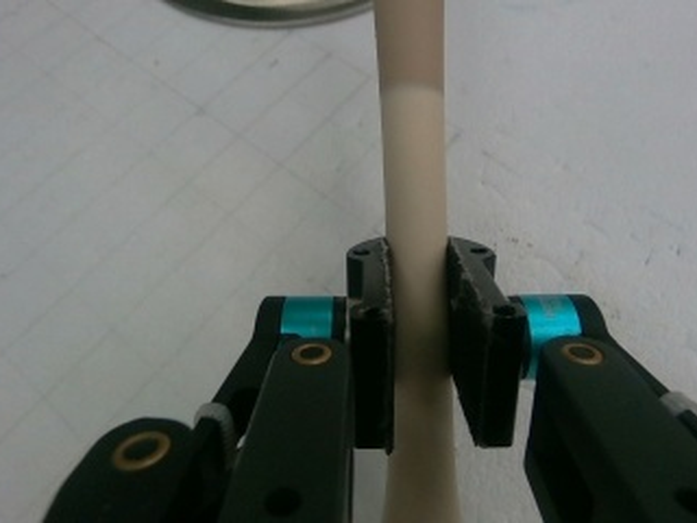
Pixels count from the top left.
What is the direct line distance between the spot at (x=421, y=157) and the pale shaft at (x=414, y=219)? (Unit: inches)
0.5in

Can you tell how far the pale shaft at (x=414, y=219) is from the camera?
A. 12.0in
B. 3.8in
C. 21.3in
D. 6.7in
B

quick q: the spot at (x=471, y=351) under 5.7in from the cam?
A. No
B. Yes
B

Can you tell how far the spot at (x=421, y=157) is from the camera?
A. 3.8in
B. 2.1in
A

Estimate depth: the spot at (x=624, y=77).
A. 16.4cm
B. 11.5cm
A

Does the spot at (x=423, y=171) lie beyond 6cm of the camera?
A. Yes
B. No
A

